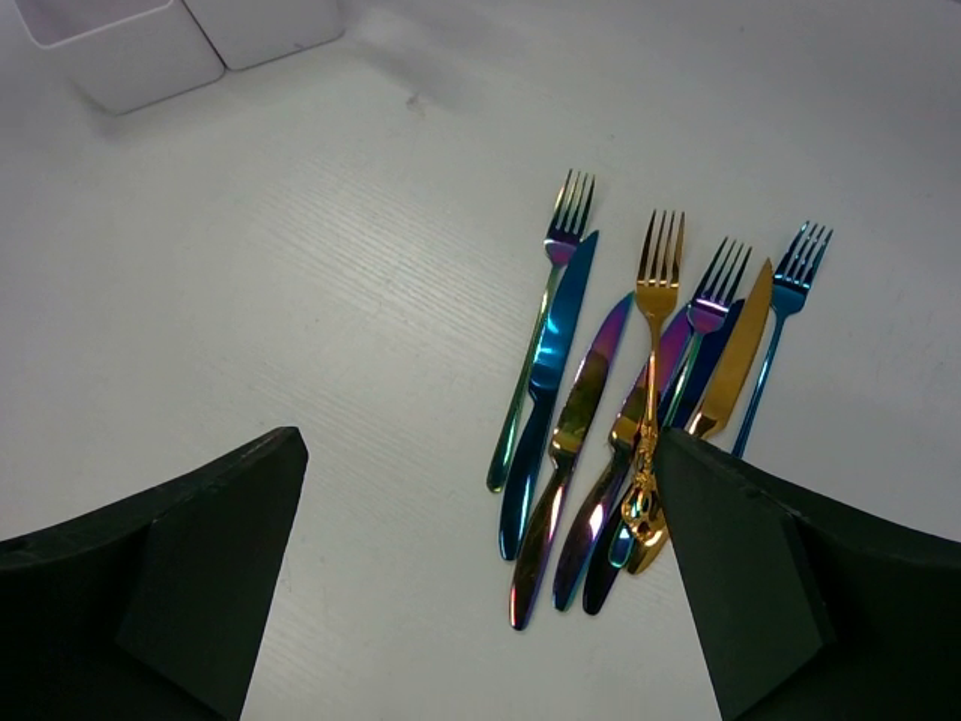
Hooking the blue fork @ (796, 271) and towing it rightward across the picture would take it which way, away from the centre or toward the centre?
away from the centre
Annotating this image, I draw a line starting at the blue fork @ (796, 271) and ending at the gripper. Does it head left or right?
left
